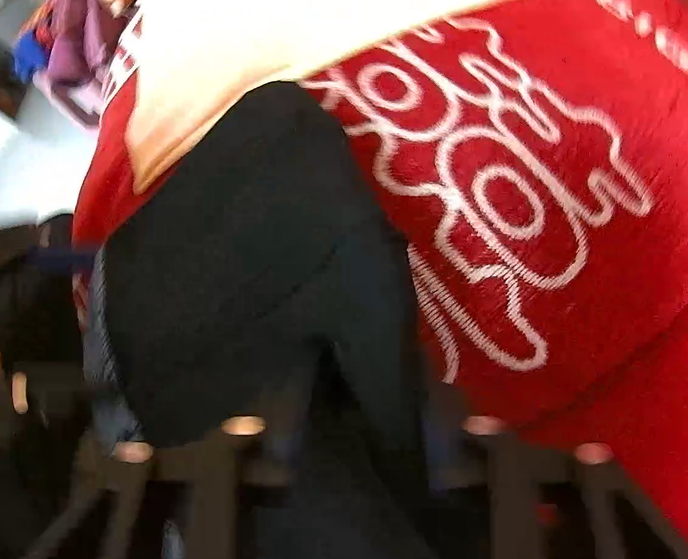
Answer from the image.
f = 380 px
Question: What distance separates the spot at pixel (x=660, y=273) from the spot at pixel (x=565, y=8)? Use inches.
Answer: 7.0

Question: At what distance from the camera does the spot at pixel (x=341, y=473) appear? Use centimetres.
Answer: 11.6

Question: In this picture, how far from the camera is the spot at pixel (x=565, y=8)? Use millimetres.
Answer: 165

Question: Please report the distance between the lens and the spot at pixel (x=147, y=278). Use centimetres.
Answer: 16.1

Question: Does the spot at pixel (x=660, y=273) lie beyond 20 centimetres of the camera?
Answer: No.

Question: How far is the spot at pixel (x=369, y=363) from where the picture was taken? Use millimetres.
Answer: 120

